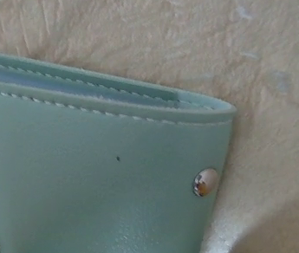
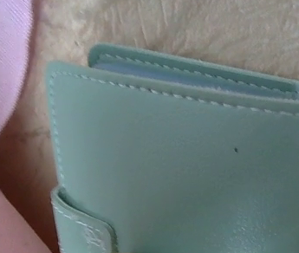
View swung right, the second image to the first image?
Yes

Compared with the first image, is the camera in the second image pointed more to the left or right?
Left

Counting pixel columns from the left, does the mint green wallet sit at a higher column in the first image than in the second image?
No

